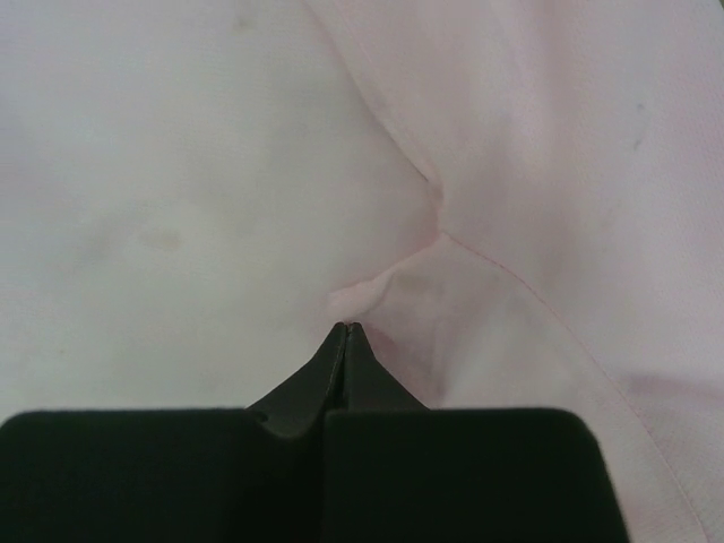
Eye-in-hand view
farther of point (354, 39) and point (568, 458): point (354, 39)
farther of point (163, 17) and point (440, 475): point (163, 17)
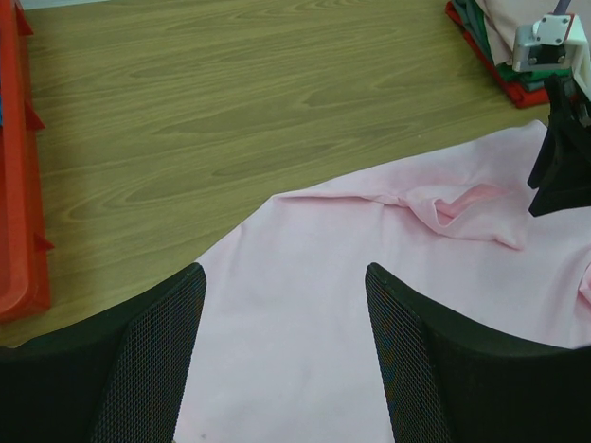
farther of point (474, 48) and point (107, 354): point (474, 48)
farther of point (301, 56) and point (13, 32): point (301, 56)
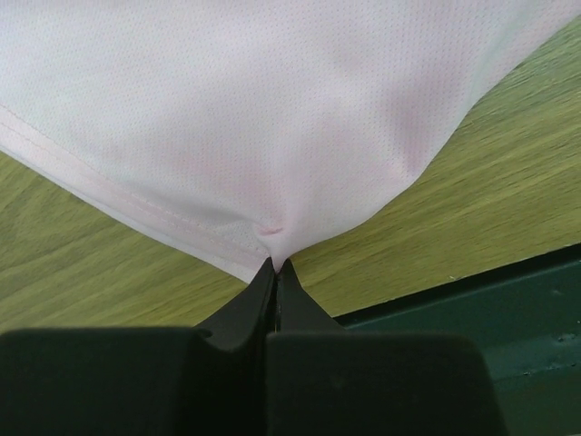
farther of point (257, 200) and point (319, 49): point (257, 200)
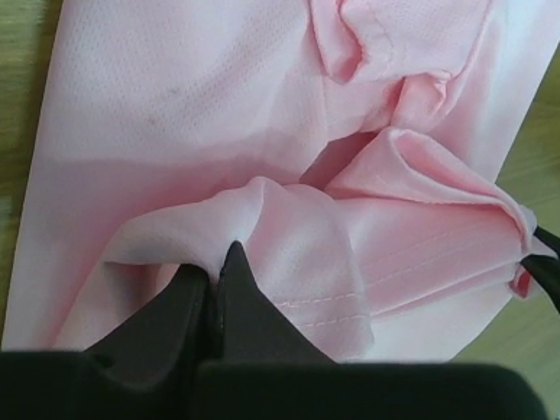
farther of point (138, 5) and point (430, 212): point (430, 212)
